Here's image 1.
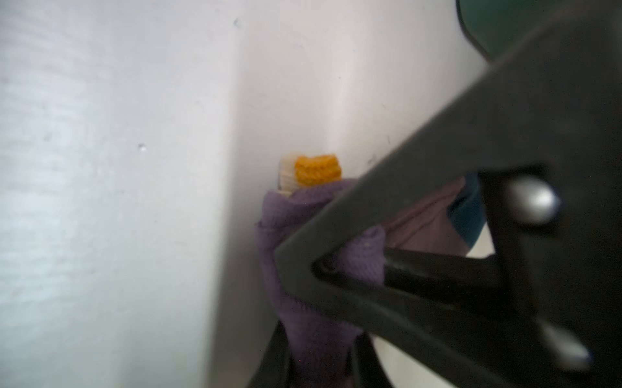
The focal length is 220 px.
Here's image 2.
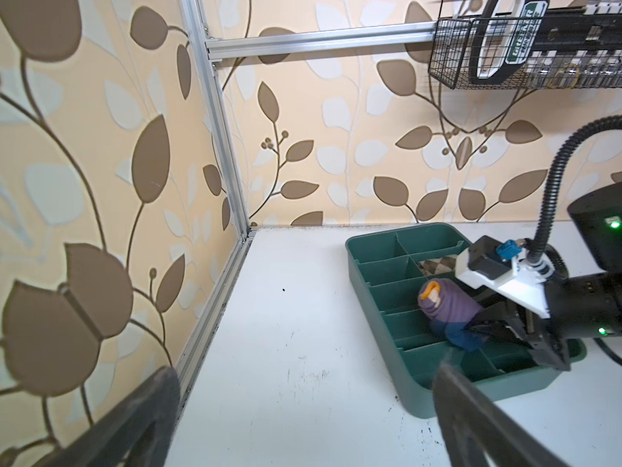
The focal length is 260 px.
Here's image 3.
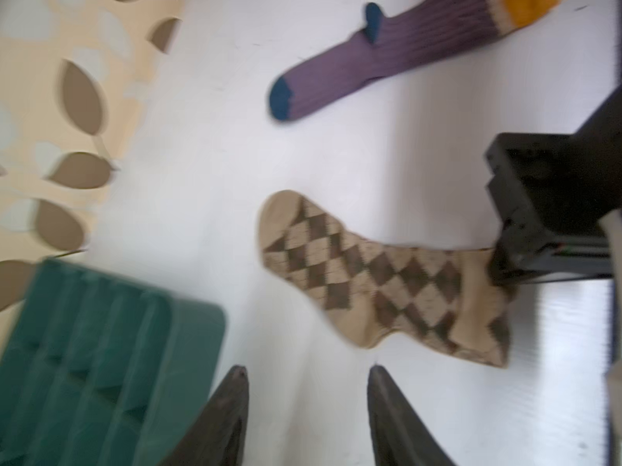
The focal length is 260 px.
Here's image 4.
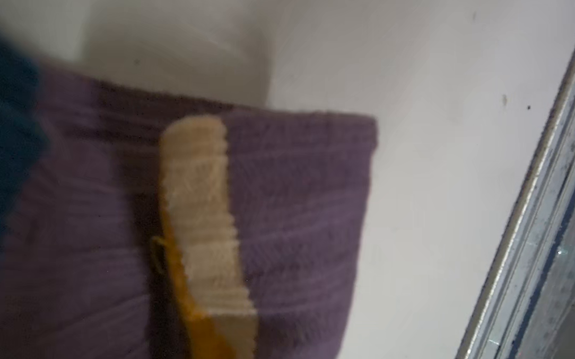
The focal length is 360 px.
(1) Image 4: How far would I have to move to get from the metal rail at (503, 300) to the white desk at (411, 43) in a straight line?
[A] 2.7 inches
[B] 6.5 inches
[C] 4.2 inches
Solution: [B]
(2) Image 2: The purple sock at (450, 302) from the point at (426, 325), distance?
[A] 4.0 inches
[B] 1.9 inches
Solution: [A]
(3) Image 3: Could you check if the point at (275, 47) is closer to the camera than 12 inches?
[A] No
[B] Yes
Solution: [A]
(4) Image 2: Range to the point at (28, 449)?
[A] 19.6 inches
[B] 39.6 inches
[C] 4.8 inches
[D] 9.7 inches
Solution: [D]
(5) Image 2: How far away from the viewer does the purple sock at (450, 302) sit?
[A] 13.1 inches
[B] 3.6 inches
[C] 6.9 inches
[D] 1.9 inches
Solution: [A]
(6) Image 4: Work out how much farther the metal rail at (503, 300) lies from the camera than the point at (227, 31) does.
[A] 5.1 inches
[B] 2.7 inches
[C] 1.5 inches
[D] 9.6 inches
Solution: [A]
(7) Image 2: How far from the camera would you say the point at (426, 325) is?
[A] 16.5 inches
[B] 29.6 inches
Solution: [A]
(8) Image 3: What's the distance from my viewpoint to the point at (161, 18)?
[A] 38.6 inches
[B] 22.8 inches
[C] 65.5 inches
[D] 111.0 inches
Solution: [B]
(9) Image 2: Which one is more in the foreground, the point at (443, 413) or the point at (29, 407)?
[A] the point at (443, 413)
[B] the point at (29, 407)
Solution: [A]
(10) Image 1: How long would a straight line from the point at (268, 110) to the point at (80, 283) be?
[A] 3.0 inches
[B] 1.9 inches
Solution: [A]
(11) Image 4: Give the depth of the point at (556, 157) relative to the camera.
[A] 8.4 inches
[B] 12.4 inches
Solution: [A]
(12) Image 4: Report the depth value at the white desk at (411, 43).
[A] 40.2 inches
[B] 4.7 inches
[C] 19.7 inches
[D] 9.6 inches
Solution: [B]
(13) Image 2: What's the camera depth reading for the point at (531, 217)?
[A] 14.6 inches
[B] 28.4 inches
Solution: [B]
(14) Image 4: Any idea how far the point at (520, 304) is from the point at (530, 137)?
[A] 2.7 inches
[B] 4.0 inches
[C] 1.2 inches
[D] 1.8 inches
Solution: [B]
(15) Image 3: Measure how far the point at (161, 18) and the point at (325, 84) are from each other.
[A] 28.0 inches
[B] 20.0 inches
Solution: [B]
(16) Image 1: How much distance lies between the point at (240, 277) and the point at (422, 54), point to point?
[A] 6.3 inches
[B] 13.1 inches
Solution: [A]
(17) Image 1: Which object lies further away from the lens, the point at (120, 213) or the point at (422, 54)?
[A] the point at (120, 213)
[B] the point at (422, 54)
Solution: [B]
